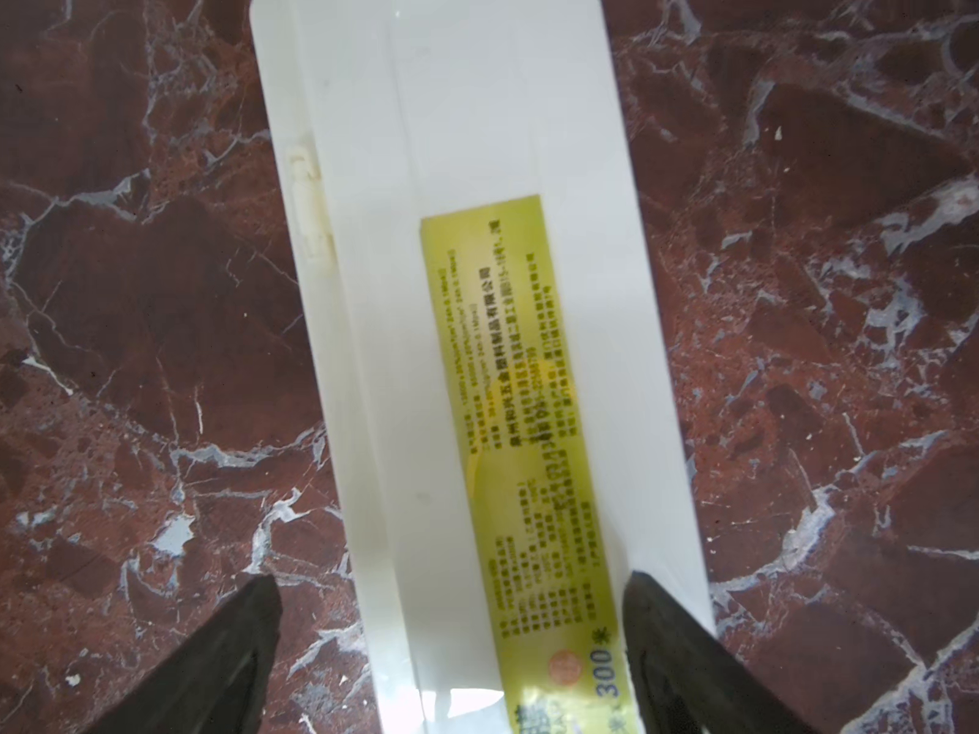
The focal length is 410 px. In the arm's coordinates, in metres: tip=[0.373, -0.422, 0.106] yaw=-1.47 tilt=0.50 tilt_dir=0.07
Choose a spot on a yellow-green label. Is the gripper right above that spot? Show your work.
Yellow-green label: pixel (488, 261)
Where the gripper would land: (447, 588)
Gap right in the picture: about 0.009 m
Gap up in the picture: about 0.073 m
Picture right, in the arm's axes = (cos(yaw), sin(yaw)) = (cos(-1.47), sin(-1.47)) = (0.101, -0.995)
Picture up, in the arm's axes = (-sin(yaw), cos(yaw)) = (0.995, 0.101)
Move = gap right * picture right + gap up * picture up = 0.009 * (0.101, -0.995) + 0.073 * (0.995, 0.101) = (0.074, -0.002) m
New position = tip + move = (0.373, -0.422) + (0.074, -0.002) = (0.447, -0.424) m
Length of the move = sqrt(0.074^2 + (-0.002)^2) = 0.074 m
Lined up (within 0.02 m)? 0.074 >= 0.02, so no
